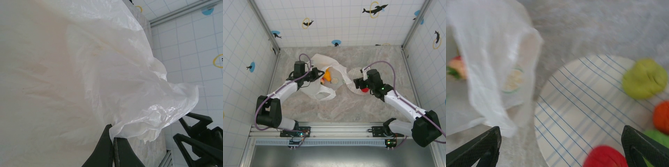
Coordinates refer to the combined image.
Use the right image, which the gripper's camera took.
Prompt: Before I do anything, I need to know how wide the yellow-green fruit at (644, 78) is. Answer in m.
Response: Best guess: 0.065 m.

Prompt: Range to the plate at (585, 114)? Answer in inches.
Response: Approximately 9.7 in.

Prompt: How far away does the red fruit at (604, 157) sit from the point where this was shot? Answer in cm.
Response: The red fruit at (604, 157) sits about 16.7 cm away.

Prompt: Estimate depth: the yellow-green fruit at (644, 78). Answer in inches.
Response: About 7.6 in from the camera.

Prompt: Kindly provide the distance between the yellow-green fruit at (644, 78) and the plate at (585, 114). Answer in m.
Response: Straight line: 0.112 m.

